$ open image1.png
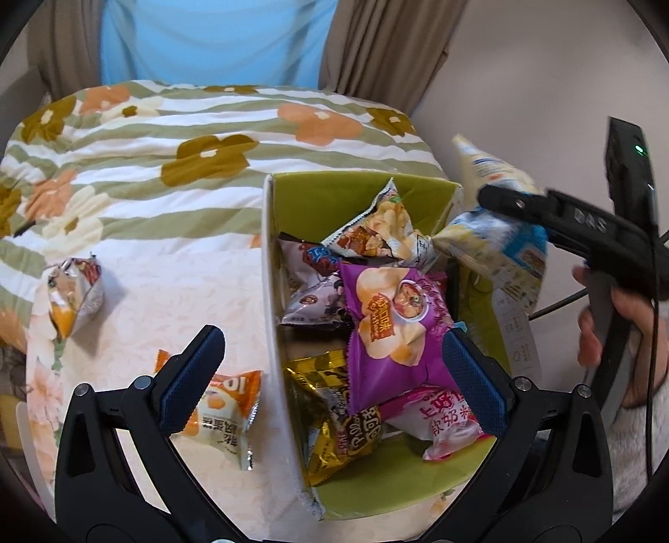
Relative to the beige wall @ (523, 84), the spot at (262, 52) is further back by 15.9 in.
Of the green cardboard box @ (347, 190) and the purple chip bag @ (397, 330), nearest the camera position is the purple chip bag.
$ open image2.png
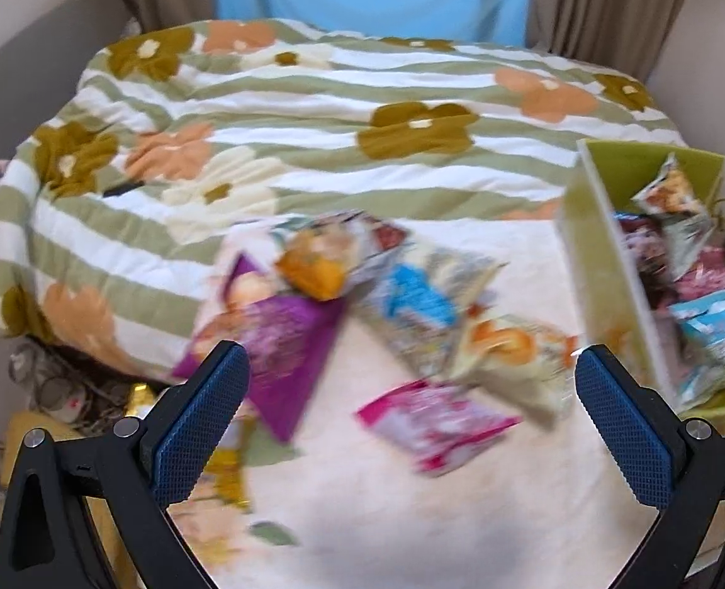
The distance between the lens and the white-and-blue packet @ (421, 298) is 12.9 in.
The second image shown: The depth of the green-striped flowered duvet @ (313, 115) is 34.1 in.
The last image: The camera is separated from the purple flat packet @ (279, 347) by 12.1 in.
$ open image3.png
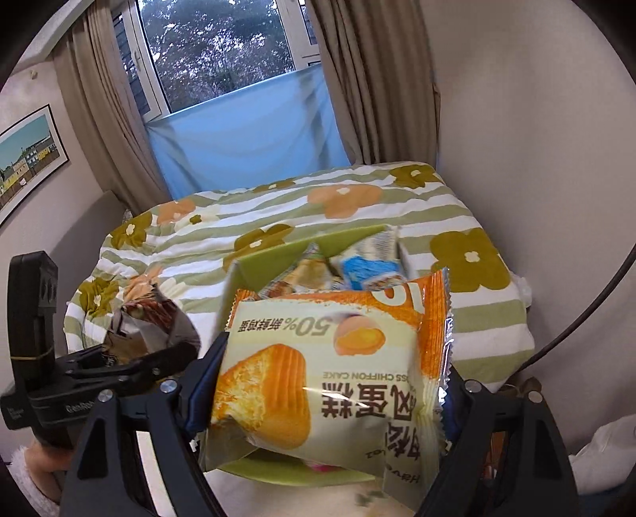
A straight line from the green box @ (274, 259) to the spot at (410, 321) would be 12.4 in long.
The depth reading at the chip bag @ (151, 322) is 5.0 in.
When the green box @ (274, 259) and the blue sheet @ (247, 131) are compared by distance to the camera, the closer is the green box.
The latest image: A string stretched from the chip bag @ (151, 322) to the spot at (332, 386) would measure 4.9 in.
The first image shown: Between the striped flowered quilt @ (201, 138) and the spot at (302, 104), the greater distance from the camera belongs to the spot at (302, 104).
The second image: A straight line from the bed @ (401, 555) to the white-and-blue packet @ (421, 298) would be 8.9 in long.
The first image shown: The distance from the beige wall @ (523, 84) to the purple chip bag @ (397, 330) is 39.1 in.
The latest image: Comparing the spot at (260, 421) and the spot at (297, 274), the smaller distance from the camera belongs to the spot at (260, 421).
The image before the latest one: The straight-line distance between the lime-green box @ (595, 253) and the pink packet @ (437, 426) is 8.7 in.
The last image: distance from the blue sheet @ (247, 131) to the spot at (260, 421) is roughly 62.2 in
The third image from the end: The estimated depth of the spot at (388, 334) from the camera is 7.0 in.
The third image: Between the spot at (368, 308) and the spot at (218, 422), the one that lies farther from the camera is the spot at (368, 308).
